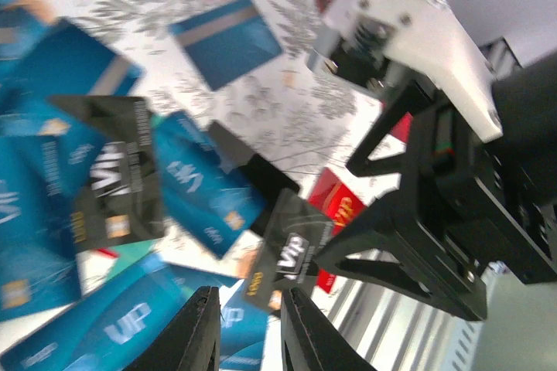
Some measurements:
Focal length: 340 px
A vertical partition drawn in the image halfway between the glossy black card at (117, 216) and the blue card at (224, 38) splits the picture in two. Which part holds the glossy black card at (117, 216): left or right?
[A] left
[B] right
[A]
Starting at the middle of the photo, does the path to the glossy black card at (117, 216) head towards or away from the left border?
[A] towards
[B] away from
[A]
